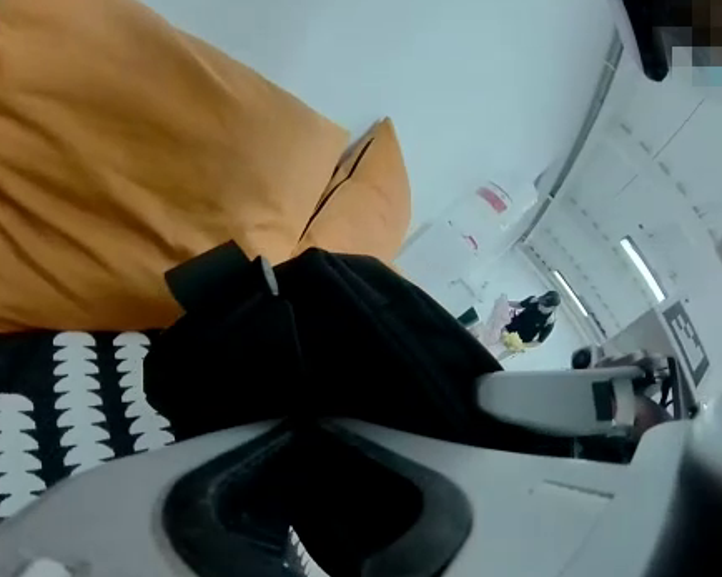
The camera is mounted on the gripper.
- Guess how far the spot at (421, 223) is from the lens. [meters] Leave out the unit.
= 1.297
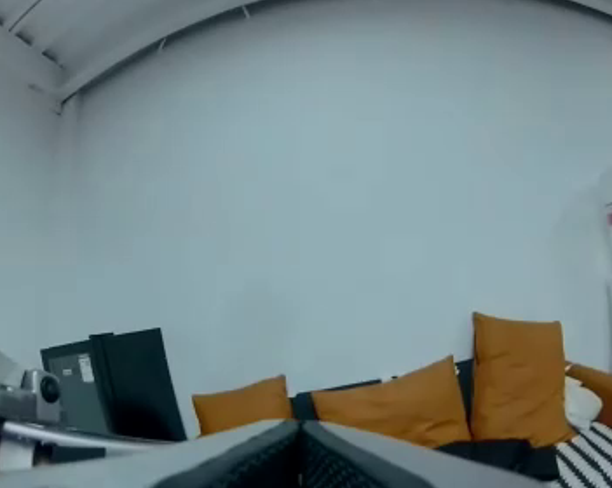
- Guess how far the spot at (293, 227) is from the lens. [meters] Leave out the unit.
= 1.099
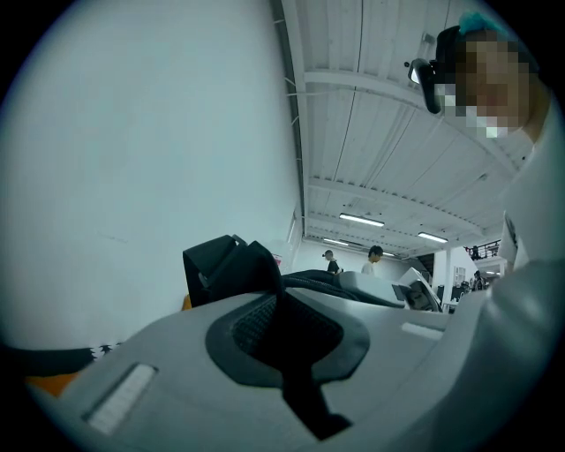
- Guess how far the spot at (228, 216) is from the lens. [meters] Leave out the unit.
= 0.747
